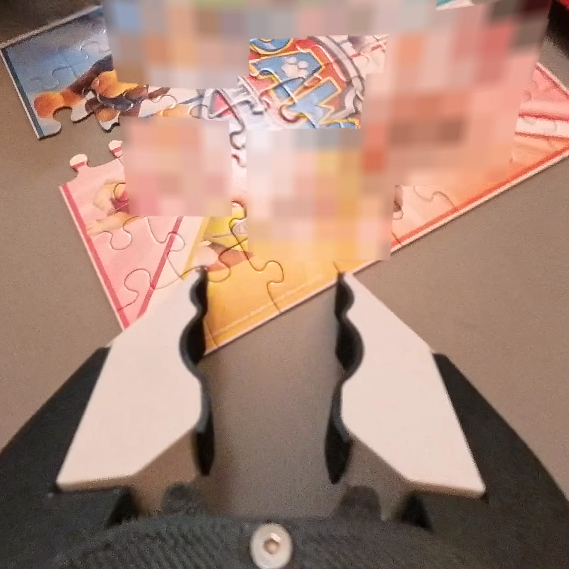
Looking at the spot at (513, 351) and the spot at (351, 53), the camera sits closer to the spot at (513, 351).
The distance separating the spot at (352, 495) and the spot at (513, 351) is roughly 128 millimetres.
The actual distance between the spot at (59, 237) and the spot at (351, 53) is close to 192 millimetres.
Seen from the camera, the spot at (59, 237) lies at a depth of 171 millimetres.
